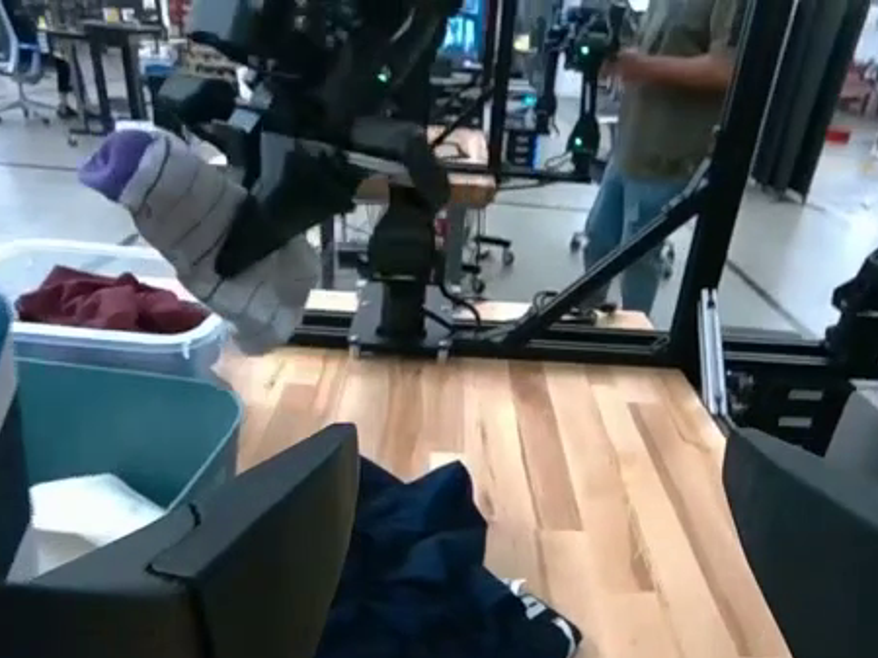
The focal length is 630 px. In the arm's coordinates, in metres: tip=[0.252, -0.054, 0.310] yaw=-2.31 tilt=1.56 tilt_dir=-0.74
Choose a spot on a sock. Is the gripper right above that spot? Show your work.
Sock: at (180, 198)
Spot straight below the gripper: below the picture
Error right in the picture ≈ -0.172 m
Error up in the picture ≈ 0.238 m
Picture right, in the arm's axes = (cos(yaw), sin(yaw)) = (cos(-2.31), sin(-2.31)) = (-0.674, -0.739)
Picture up, in the arm's axes = (-sin(yaw), cos(yaw)) = (0.739, -0.674)
Move = error right · picture right + error up · picture up = -0.172 · (-0.674, -0.739) + 0.238 · (0.739, -0.674) = (0.292, -0.033) m
Target = tip + move = (0.252, -0.054) + (0.292, -0.033) = (0.544, -0.087) m
Length of the move = √(0.292² + (-0.033)²) = 0.294 m
Lined up (within 0.02 m)? 0.294 ≥ 0.02, so no
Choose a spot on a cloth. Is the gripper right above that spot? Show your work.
Cloth: at (439, 635)
Spot straight below the gripper: below the picture
Error right in the picture ≈ -0.009 m
Error up in the picture ≈ 0.226 m
Picture right, in the arm's axes = (cos(yaw), sin(yaw)) = (cos(-2.31), sin(-2.31)) = (-0.674, -0.739)
Picture up, in the arm's axes = (-sin(yaw), cos(yaw)) = (0.739, -0.674)
Move = error right · picture right + error up · picture up = -0.009 · (-0.674, -0.739) + 0.226 · (0.739, -0.674) = (0.173, -0.146) m
Target = tip + move = (0.252, -0.054) + (0.173, -0.146) = (0.425, -0.200) m
Length of the move = √(0.173² + (-0.146)²) = 0.226 m
Lined up (within 0.02 m)? 0.226 ≥ 0.02, so no
